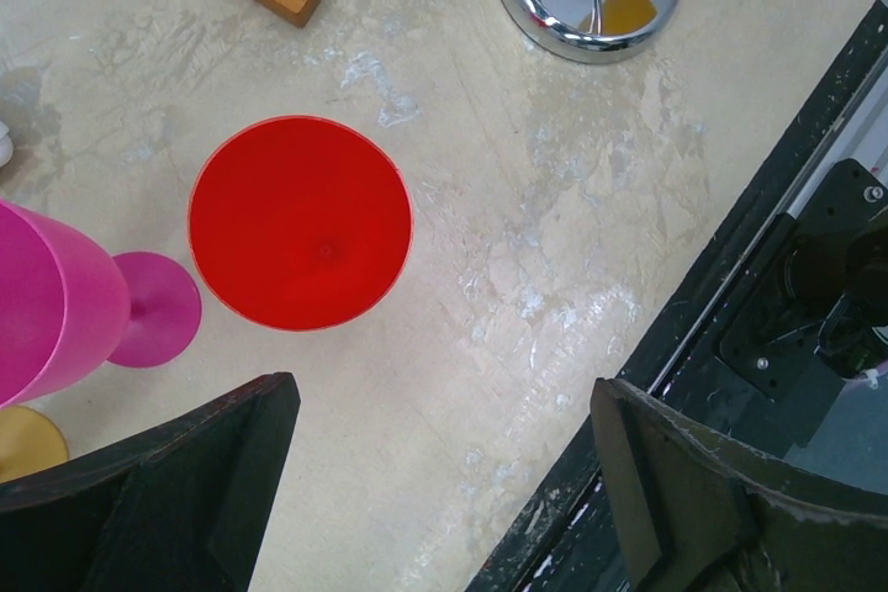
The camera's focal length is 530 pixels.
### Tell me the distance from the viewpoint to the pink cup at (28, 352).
approximately 25.0 centimeters

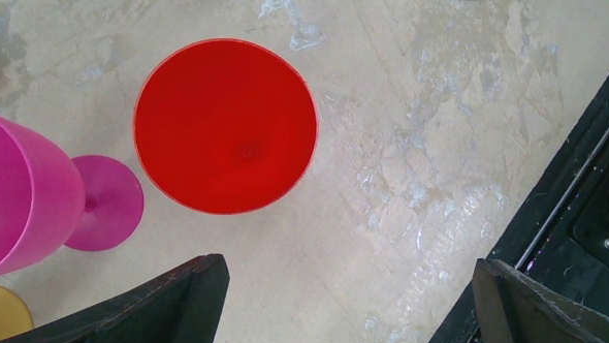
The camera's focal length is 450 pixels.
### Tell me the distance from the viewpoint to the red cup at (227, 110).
approximately 26.6 centimeters

